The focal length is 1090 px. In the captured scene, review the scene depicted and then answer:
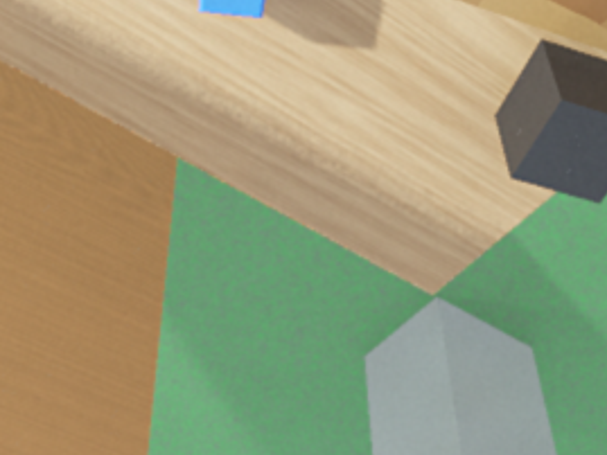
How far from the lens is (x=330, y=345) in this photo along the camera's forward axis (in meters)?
1.990

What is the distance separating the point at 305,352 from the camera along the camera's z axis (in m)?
2.001

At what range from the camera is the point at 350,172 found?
1.599ft

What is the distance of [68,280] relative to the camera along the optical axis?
82.0 cm

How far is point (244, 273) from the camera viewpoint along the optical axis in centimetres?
185.6

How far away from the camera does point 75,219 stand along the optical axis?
865 millimetres
